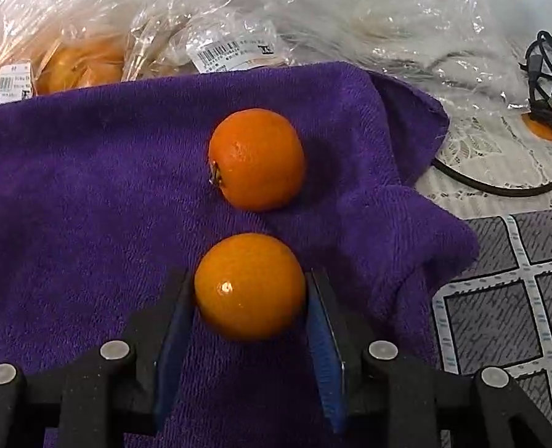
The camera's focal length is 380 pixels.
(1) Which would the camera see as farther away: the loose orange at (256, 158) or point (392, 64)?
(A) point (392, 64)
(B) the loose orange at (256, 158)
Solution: (A) point (392, 64)
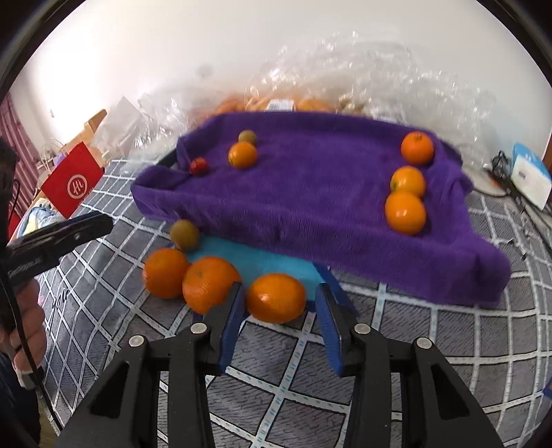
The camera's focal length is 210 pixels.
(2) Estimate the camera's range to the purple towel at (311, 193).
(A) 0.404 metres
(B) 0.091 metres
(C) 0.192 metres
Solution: (C) 0.192 metres
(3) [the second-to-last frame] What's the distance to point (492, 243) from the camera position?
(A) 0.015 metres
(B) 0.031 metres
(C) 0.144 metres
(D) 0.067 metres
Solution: (C) 0.144 metres
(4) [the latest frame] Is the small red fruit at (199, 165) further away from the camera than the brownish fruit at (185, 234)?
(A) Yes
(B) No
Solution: (A) Yes
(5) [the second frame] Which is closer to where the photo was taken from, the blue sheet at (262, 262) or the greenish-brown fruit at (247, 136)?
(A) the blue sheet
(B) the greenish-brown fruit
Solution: (A) the blue sheet
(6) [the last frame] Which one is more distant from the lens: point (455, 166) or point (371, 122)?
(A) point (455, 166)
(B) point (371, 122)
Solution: (B) point (371, 122)
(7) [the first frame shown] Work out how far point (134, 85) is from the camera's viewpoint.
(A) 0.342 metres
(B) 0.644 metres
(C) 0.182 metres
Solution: (C) 0.182 metres
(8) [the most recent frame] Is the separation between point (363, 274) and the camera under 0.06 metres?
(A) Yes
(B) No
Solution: (B) No
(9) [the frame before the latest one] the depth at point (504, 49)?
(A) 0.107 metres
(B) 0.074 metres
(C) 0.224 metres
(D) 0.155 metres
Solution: (C) 0.224 metres
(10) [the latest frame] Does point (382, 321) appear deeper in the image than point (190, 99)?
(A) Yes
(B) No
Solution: (B) No
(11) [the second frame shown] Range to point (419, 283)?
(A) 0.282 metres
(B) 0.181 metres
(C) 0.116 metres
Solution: (C) 0.116 metres
